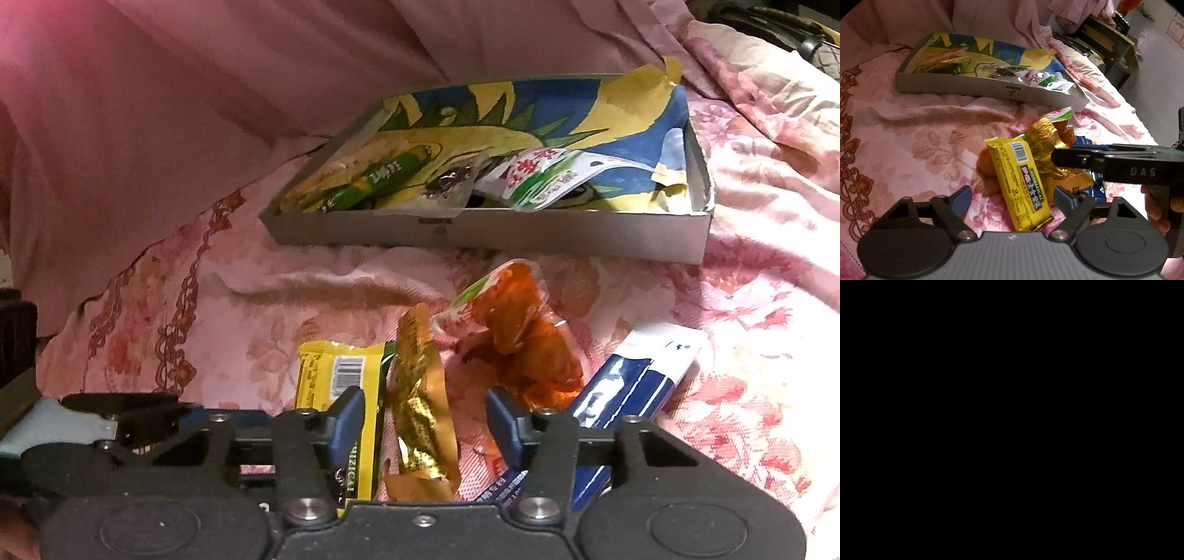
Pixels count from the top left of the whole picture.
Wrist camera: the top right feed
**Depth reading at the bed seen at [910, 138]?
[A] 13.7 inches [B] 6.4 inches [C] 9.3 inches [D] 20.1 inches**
[B]

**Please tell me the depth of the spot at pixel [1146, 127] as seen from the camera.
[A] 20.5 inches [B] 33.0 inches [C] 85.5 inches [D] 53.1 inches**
[D]

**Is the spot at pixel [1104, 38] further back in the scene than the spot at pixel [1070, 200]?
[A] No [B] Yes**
[B]

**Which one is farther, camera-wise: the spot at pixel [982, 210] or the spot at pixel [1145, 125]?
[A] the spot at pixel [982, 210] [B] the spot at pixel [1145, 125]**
[B]

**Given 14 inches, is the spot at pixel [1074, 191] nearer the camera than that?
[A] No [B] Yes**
[B]

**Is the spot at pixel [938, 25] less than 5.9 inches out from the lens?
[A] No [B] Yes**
[A]

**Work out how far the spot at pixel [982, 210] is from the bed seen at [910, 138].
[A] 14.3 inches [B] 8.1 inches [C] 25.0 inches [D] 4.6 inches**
[D]

